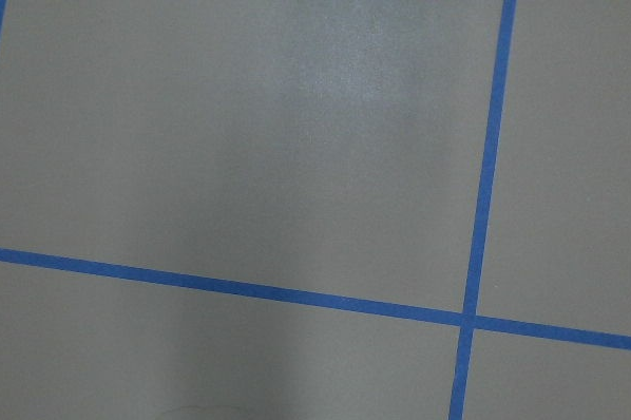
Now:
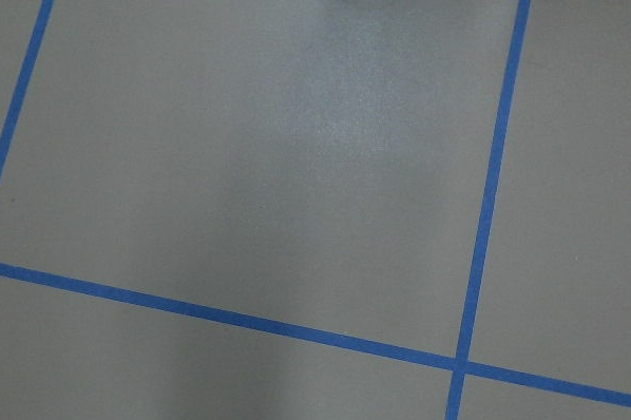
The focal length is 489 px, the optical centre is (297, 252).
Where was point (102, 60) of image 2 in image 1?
[70, 24]
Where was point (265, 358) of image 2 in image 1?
[264, 325]
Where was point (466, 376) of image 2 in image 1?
[475, 331]
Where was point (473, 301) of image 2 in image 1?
[479, 252]
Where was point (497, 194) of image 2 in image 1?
[500, 137]
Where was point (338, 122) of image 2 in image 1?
[325, 71]
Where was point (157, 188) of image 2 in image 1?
[139, 156]
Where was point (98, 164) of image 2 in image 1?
[76, 135]
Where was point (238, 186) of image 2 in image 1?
[224, 148]
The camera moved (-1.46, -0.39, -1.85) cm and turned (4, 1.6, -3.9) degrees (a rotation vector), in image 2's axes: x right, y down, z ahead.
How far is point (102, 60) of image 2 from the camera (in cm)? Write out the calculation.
In image 1: (70, 24)
Lens distortion: small
Without the rotation = (70, 24) rotated by (-4, -1.6, 3.9) degrees = (75, 47)
Parallax in x = 75 − 102 = -27 px
Pixels from centre = 75 − 297 = -222 px
Depth = (focal length × move right − pixels from centre × move ahead) ÷ parallax = (489 × (-1.46) − (-222) × (-1.85)) ÷ (-27) = (-713.94 − 410.7) ÷ (-27) = -1124.64 ÷ (-27) = 41.7 cm
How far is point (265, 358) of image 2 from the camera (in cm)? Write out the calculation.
In image 1: (264, 325)
Lens distortion: small
Without the rotation = (264, 325) rotated by (-4, -1.6, 3.9) degrees = (244, 358)
Parallax in x = 244 − 265 = -21 px
Pixels from centre = 244 − 297 = -53 px
Depth = (focal length × move right − pixels from centre × move ahead) ÷ parallax = (489 × (-1.46) − (-53) × (-1.85)) ÷ (-21) = (-713.94 − 98.05) ÷ (-21) = -811.99 ÷ (-21) = 38.7 cm
